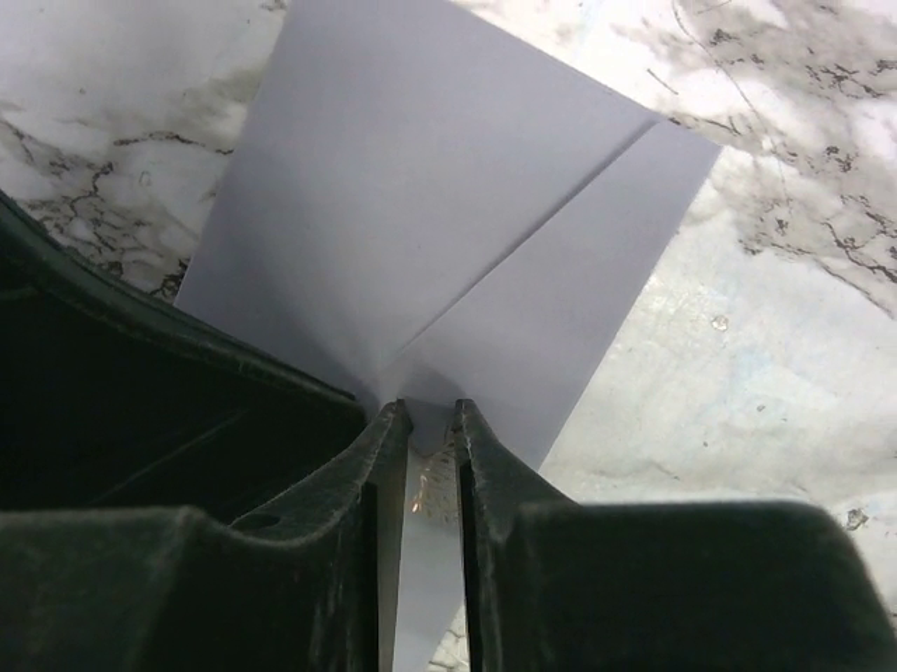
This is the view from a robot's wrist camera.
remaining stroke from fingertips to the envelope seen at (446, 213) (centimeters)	3.6
